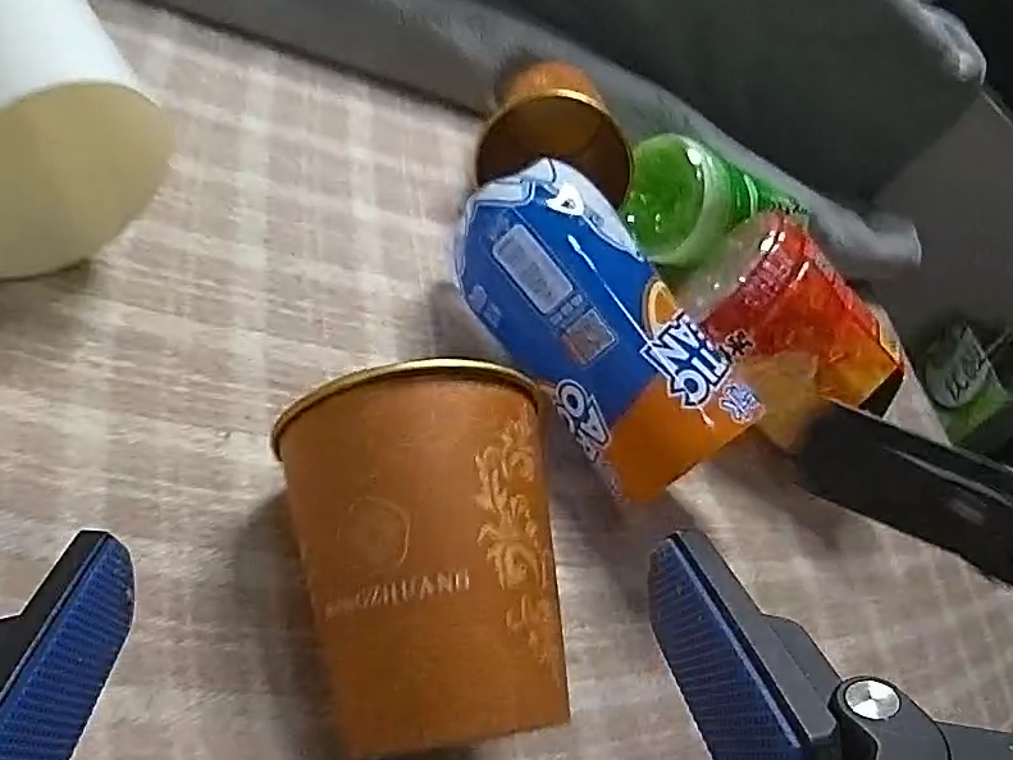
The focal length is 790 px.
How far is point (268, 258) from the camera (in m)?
0.277
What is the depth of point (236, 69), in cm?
33.8
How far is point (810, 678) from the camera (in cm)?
7.7
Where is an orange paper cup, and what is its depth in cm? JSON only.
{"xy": [418, 492], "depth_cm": 16.6}
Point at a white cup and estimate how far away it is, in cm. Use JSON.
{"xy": [40, 145], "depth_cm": 18.4}
